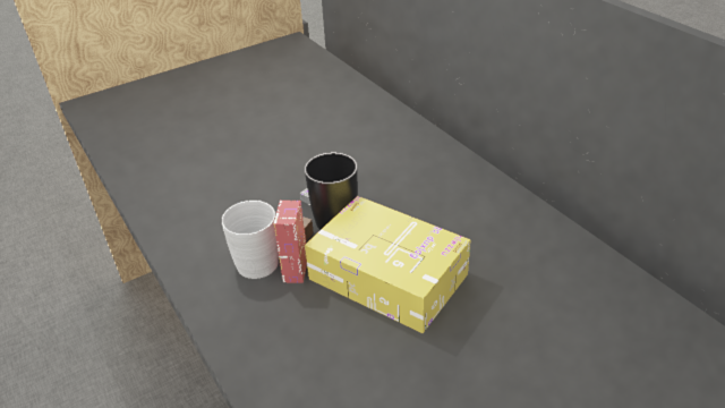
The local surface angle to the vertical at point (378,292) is 0 deg.
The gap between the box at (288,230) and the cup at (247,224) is 0.009 m.
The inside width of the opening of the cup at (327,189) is 0.084 m.
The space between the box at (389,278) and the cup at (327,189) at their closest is 0.007 m.
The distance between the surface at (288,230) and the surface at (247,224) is 0.129 m.
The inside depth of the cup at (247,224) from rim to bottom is 0.097 m.
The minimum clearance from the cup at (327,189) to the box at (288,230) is 0.061 m.
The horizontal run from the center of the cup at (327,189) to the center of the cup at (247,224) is 0.164 m.
